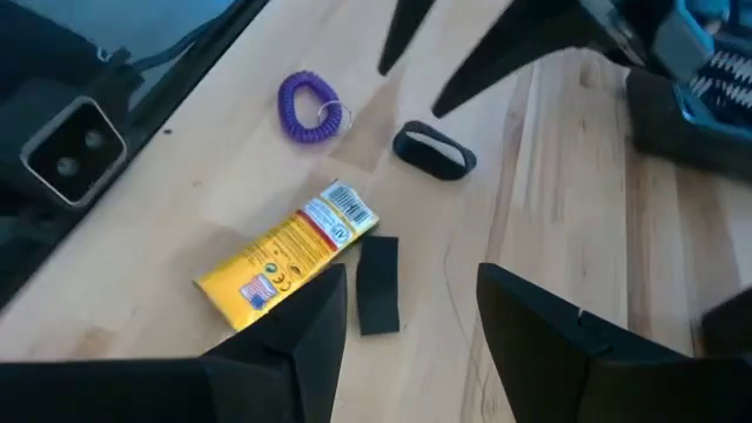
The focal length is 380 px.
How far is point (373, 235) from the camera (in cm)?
21.9
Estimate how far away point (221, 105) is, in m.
0.252
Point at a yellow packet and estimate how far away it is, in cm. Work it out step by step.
Position in the image: (252, 282)
Endpoints: (217, 307), (364, 202)
Size in pixels = √((364 − 217)² + (307 − 202)²) = 181 px
Physical size ≈ 9.4 cm
Depth = focal length × physical size / size in pixels = 380 × 9.4 / 181 = 19.7 cm
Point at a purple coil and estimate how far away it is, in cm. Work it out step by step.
Position in the image: (309, 135)
Endpoints: (278, 109), (338, 104)
Size in pixels = √((338 − 278)² + (109 − 104)²) = 60 px
Physical size ≈ 4.0 cm
Depth = focal length × physical size / size in pixels = 380 × 4.0 / 60 = 25.3 cm
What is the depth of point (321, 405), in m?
0.077
